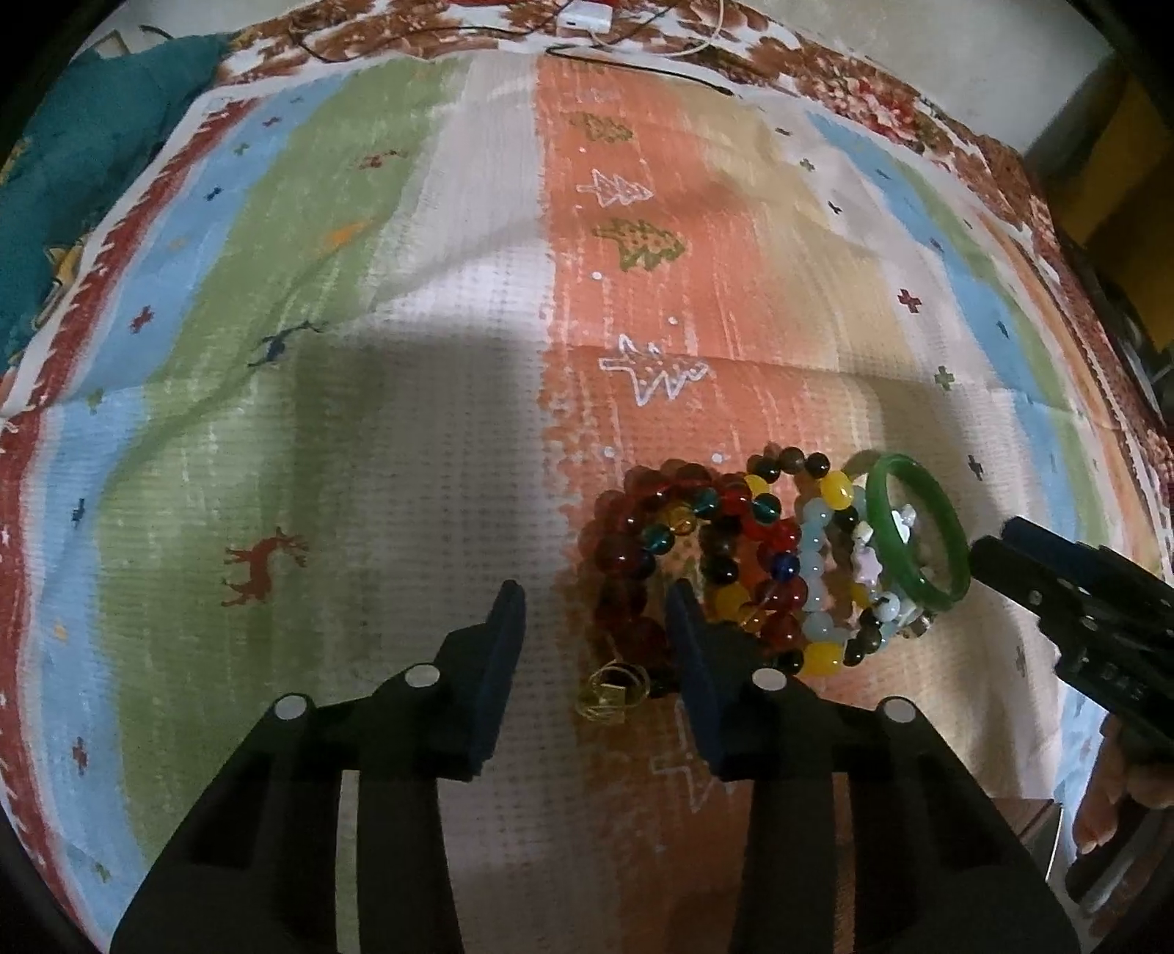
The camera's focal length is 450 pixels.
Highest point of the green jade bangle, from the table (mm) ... 20
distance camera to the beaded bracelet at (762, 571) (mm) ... 134
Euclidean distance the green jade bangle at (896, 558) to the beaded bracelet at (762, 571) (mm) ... 55
